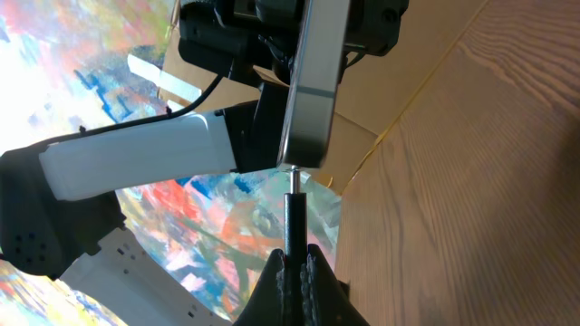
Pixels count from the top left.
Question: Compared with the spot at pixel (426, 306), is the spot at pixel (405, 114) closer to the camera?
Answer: no

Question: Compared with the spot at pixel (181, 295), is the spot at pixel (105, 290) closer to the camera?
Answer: yes

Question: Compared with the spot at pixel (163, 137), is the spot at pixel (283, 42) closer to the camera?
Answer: yes

